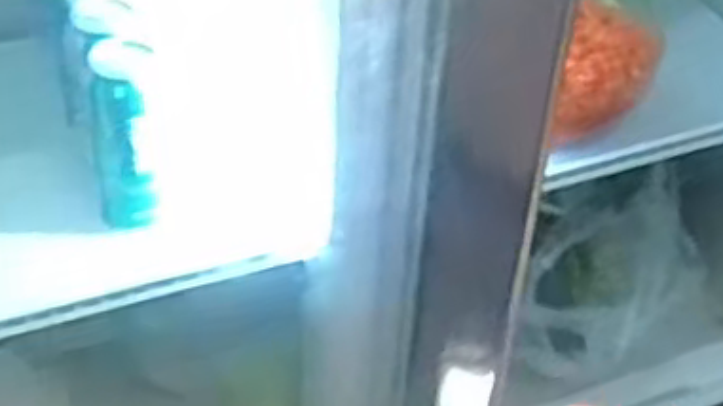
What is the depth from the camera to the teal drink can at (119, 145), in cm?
97.3
